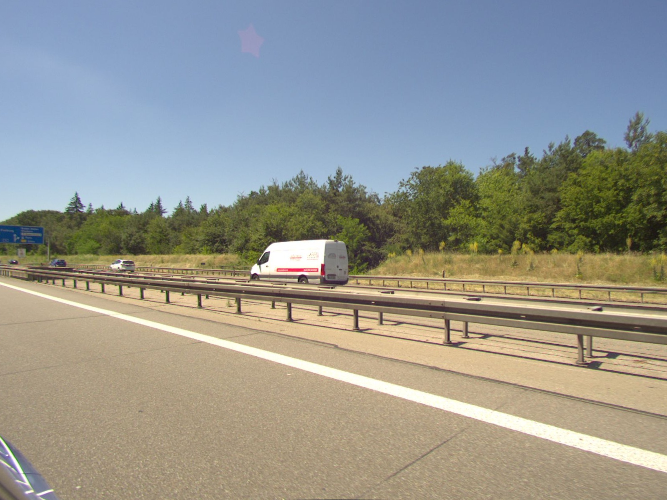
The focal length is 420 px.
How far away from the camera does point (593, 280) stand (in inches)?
938

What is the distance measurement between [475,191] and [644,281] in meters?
28.0

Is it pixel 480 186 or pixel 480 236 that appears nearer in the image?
pixel 480 236

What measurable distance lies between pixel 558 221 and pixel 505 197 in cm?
609

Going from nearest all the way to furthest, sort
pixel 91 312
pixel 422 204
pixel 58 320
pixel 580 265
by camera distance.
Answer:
pixel 58 320 < pixel 91 312 < pixel 580 265 < pixel 422 204

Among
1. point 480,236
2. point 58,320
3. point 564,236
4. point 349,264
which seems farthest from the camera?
point 480,236

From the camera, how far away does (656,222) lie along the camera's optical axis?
36211 millimetres

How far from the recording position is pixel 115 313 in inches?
456

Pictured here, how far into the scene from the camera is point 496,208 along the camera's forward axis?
42316mm

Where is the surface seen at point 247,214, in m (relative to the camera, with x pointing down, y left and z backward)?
(-6.28, 15.77, -76.82)

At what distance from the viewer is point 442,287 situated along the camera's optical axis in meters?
28.9

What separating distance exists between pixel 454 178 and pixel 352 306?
142 ft

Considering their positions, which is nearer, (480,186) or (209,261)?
(480,186)

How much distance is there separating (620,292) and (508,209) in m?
22.2

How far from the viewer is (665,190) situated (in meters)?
31.2

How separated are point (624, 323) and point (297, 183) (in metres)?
71.6

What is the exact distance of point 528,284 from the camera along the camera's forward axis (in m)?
26.0

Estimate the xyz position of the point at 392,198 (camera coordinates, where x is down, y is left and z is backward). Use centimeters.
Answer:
(-622, -736, -5102)

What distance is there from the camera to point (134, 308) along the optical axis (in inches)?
517

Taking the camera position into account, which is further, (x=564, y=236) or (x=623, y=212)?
(x=564, y=236)

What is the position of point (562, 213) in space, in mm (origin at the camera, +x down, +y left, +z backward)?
(-3190, -20958, -37582)

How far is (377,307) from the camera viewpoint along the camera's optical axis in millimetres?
7465

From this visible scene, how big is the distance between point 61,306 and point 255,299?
8155 millimetres
